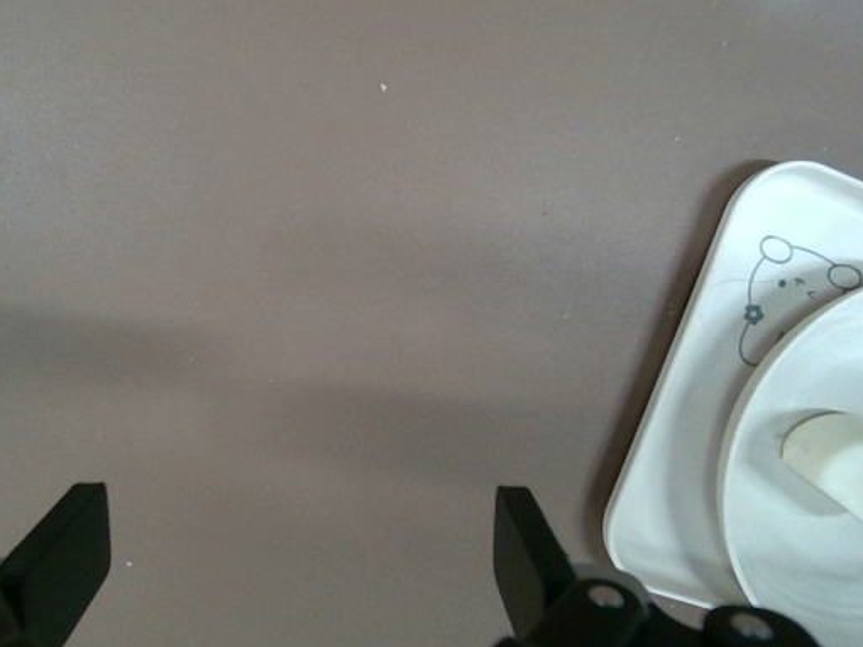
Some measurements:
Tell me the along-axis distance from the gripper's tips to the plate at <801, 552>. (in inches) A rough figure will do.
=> 6 inches
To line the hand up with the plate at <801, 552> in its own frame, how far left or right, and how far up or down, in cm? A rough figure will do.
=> 25 centimeters right, then 10 centimeters down
